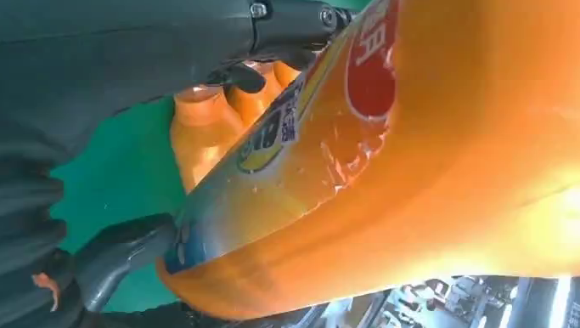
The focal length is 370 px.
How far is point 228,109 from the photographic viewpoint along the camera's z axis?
37.3 cm

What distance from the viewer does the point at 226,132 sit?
370 mm

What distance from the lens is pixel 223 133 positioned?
368mm

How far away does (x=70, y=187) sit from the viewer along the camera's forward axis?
32.1 cm

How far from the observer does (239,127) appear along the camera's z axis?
15.26 inches

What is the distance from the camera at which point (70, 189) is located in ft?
1.06

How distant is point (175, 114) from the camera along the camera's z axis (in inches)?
14.30
